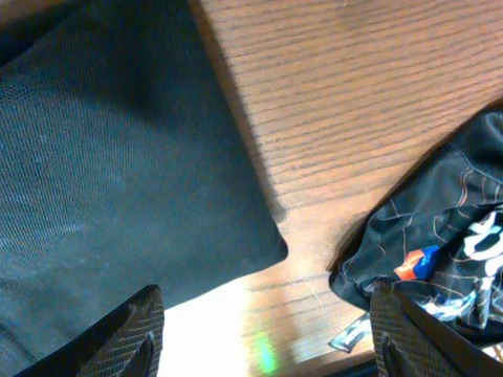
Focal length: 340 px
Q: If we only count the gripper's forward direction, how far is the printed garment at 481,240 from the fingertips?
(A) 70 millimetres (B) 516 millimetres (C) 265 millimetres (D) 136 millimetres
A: (D) 136 millimetres
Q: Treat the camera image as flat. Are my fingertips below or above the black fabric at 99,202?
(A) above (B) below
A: (B) below
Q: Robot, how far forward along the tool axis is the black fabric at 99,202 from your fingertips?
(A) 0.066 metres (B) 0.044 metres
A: (A) 0.066 metres
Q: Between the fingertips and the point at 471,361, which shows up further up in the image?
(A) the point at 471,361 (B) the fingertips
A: (B) the fingertips
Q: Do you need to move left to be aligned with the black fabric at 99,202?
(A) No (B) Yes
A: (B) Yes
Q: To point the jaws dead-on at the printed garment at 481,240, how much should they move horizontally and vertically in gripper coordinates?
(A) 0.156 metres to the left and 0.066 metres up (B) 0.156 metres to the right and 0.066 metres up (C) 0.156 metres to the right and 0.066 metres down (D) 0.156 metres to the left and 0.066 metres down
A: (C) 0.156 metres to the right and 0.066 metres down
